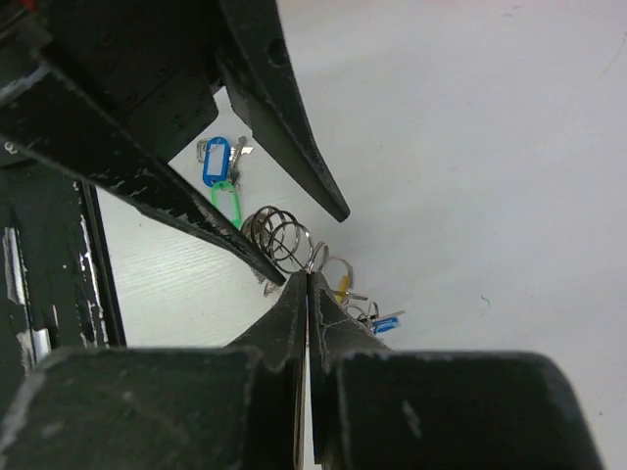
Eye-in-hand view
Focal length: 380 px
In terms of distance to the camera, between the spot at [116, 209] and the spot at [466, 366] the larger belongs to the spot at [116, 209].
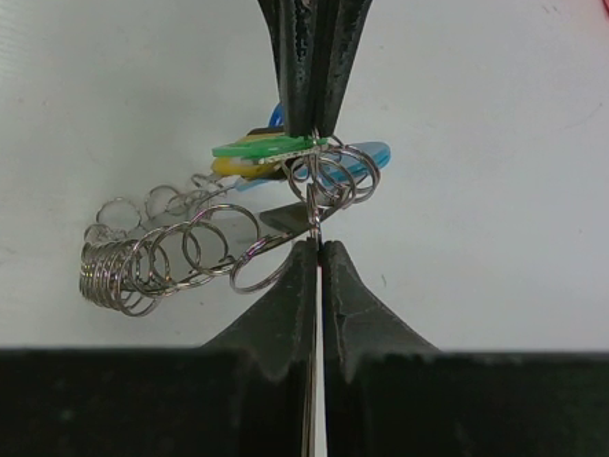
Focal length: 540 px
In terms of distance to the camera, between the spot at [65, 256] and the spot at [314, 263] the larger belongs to the spot at [65, 256].
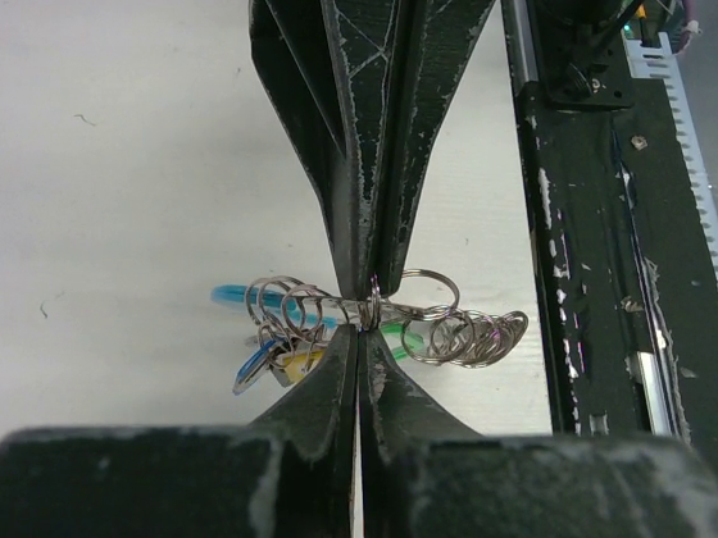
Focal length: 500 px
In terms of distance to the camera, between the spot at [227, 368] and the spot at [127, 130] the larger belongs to the spot at [127, 130].
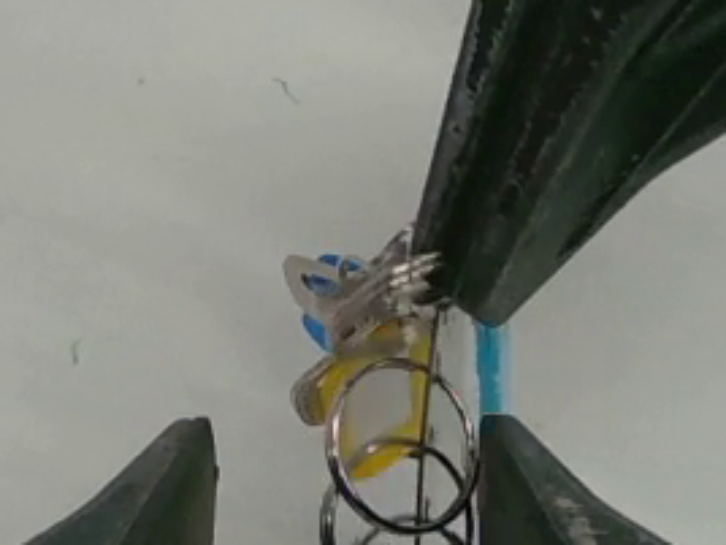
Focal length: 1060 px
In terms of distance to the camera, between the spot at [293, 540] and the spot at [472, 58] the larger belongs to the spot at [293, 540].
